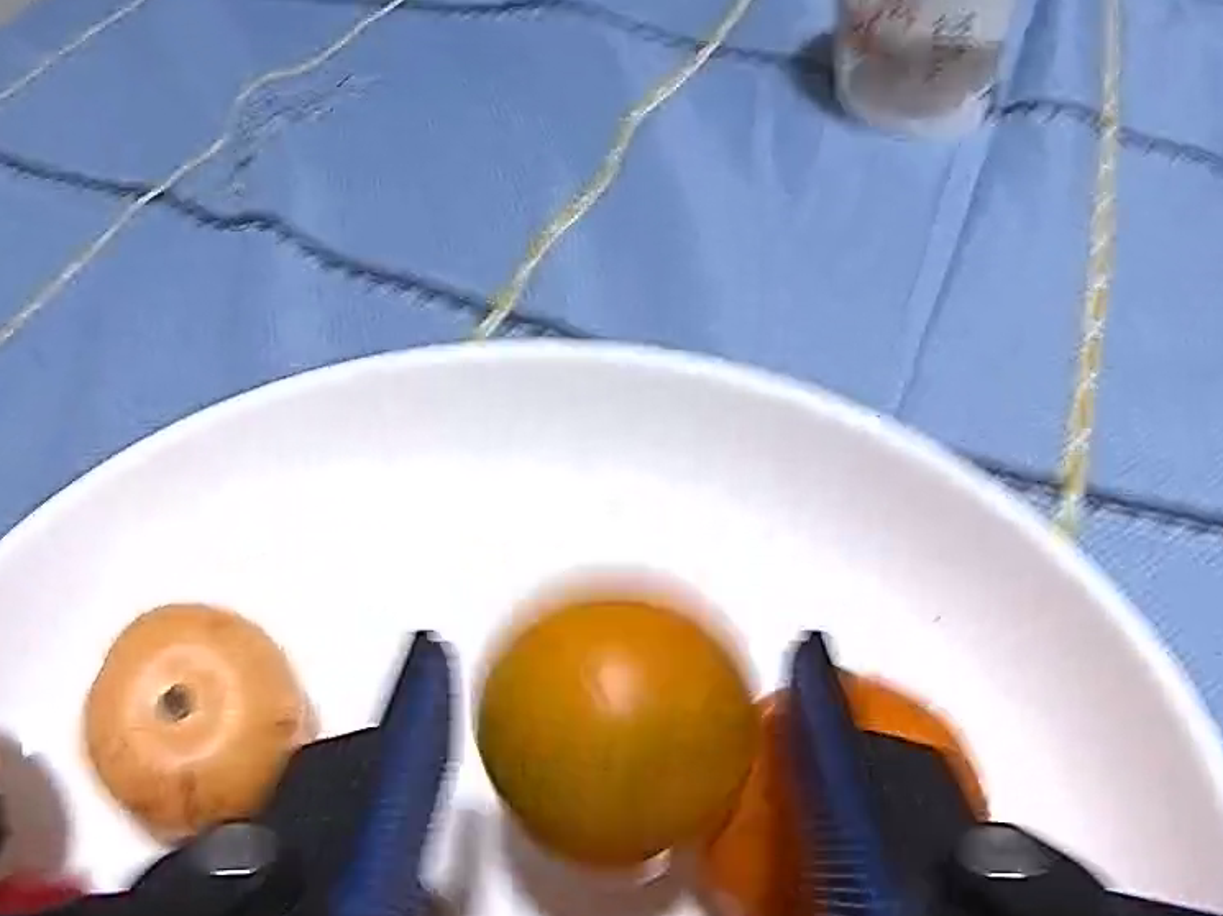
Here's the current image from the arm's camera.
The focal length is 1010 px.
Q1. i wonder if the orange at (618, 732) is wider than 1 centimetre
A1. yes

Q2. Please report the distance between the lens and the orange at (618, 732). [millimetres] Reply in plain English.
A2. Relative to the camera, the orange at (618, 732) sits at a depth of 107 millimetres.

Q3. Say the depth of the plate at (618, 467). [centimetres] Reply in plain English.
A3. In camera coordinates, the plate at (618, 467) has a depth of 20.2 centimetres.

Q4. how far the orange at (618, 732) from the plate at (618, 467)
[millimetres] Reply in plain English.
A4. Measured in 3D, the distance from the orange at (618, 732) to the plate at (618, 467) is 97 millimetres.

